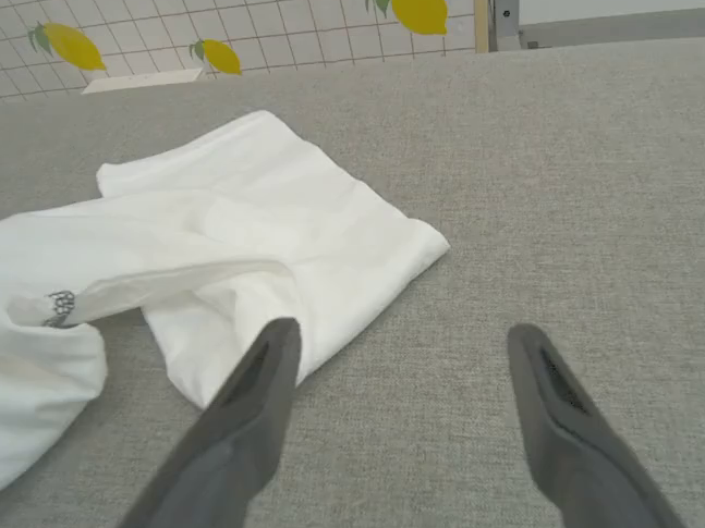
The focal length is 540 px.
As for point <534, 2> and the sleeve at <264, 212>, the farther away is point <534, 2>.
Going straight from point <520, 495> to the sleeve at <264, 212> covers 161 mm.
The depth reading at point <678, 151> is 243 mm.
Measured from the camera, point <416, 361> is 187 mm away.
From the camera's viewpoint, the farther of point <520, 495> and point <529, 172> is point <529, 172>.
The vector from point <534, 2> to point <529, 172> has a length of 856 mm.
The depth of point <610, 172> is 239 mm.
